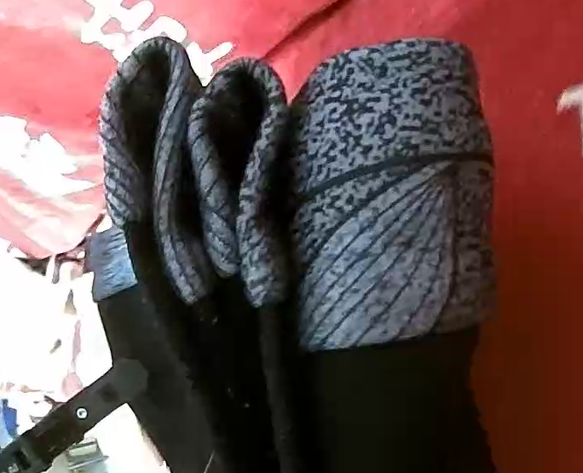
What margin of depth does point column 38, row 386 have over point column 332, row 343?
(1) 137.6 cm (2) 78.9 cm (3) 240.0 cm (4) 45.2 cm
(1) 137.6 cm
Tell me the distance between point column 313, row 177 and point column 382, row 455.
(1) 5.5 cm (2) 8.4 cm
(1) 5.5 cm
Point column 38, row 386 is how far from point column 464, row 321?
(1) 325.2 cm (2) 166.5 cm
(2) 166.5 cm
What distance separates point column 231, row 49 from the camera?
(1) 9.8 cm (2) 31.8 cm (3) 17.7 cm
(2) 31.8 cm
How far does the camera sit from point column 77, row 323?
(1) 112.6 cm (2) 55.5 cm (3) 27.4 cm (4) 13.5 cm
(1) 112.6 cm
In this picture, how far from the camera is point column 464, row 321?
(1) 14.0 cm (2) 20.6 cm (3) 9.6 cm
(3) 9.6 cm
